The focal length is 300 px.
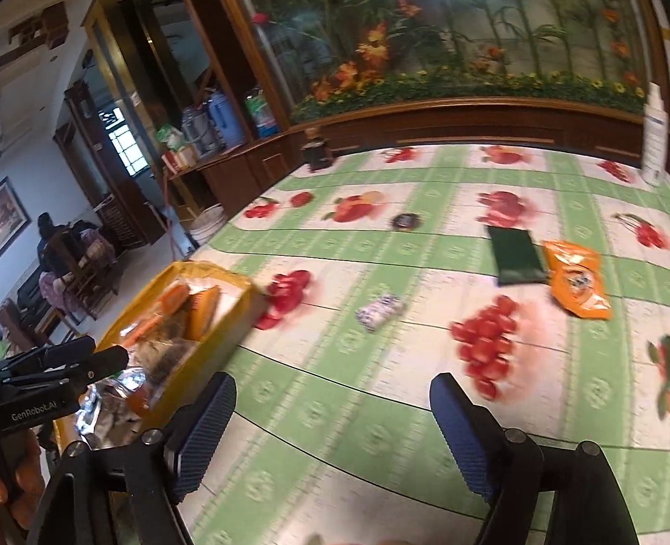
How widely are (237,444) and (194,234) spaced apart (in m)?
1.97

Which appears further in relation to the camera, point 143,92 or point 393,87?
point 143,92

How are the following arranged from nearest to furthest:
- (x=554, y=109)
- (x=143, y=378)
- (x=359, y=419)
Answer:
(x=359, y=419)
(x=143, y=378)
(x=554, y=109)

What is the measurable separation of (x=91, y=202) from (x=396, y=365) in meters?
5.03

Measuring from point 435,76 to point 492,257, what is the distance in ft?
3.59

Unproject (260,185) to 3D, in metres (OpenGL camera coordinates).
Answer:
(-0.400, 0.472, -1.522)

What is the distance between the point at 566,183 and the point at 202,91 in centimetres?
211.0

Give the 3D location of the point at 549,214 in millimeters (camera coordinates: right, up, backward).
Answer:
(251, 73, -277)

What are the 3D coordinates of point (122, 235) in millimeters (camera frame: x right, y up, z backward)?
(-2985, 582, -3385)

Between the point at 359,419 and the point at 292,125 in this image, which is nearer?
the point at 359,419

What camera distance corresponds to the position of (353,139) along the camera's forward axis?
4.130 feet

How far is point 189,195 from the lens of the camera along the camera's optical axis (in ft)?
6.47

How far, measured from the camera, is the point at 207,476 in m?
0.17

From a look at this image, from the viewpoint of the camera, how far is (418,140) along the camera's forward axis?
1.12 metres

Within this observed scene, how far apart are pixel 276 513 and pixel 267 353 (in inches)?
5.64

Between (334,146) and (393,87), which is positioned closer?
(393,87)

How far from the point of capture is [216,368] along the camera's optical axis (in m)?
0.25

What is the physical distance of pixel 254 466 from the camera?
0.17 metres

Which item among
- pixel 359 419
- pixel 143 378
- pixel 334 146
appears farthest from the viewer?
pixel 334 146

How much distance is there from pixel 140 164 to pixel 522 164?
5.45 metres

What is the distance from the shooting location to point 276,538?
12.7 cm

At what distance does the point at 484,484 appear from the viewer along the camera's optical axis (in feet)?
0.18

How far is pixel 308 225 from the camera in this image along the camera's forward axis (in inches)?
16.50
